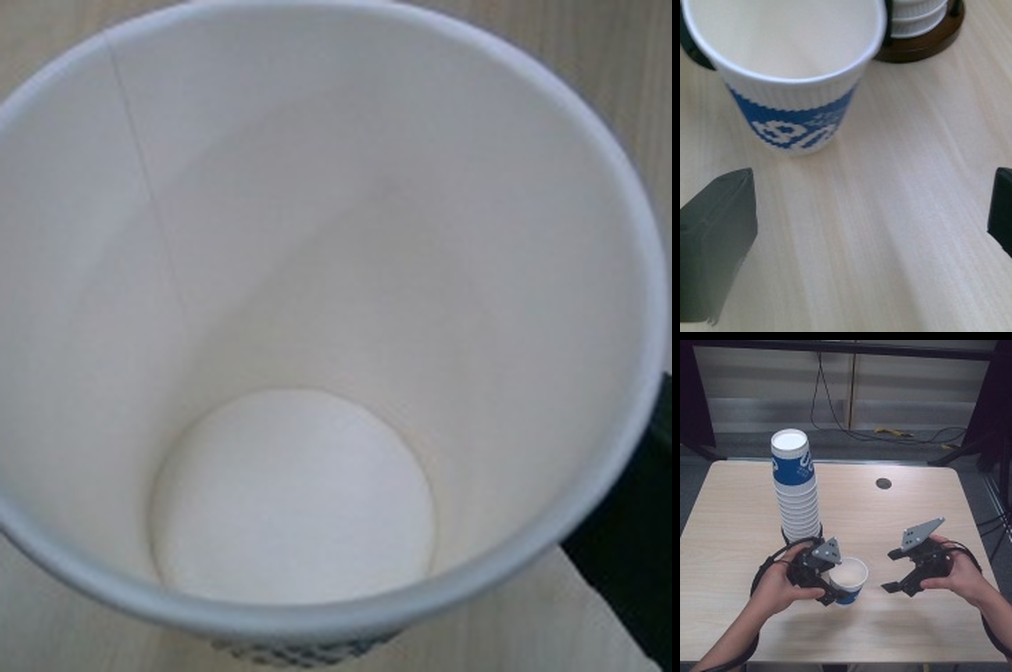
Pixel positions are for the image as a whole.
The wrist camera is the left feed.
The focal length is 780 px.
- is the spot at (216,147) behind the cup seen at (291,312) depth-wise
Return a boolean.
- false
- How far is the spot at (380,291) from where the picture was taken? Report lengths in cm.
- 11.9 cm
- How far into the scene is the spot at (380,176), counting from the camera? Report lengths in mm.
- 100 mm
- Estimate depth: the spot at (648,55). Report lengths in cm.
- 26.0 cm
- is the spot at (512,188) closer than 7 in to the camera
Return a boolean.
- true
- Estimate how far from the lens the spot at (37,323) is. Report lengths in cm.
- 8.8 cm
